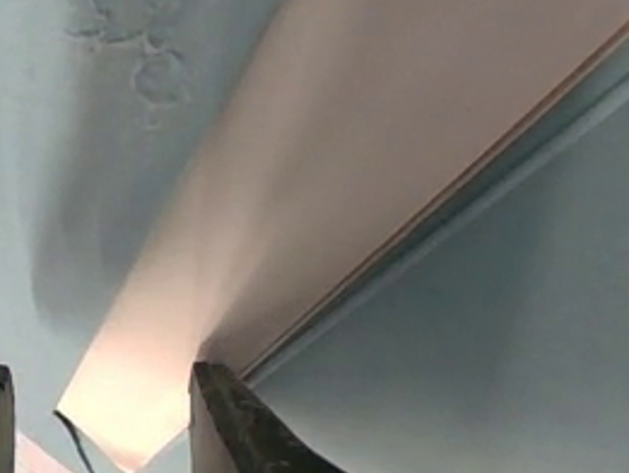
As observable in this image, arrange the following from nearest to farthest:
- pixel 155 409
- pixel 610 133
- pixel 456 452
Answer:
pixel 610 133, pixel 456 452, pixel 155 409

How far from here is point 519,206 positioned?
0.359 feet

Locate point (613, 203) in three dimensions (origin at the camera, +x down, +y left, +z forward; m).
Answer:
(-0.003, -0.027, 0.105)

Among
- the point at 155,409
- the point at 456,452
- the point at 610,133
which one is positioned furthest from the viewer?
the point at 155,409

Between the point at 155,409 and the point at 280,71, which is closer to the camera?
the point at 280,71

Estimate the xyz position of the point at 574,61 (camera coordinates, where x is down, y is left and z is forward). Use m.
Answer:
(-0.015, -0.022, 0.097)

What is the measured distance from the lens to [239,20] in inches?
4.25

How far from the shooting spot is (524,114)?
10.3 cm

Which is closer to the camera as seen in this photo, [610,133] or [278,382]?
[610,133]

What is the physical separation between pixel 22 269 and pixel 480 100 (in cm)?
7.9

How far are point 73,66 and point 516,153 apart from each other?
0.051m

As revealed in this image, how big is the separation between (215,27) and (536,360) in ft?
0.168

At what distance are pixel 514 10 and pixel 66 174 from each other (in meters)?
0.064

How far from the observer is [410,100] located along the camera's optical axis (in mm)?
106

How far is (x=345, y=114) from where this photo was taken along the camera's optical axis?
0.110 m

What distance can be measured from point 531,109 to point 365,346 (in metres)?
0.042

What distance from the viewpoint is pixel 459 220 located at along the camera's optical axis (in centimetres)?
11.4

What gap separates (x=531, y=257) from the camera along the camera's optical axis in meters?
0.113

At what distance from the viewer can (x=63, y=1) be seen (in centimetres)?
11.6

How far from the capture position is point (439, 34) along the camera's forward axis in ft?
0.330

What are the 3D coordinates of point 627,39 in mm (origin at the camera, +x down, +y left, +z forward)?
(-16, -25, 94)
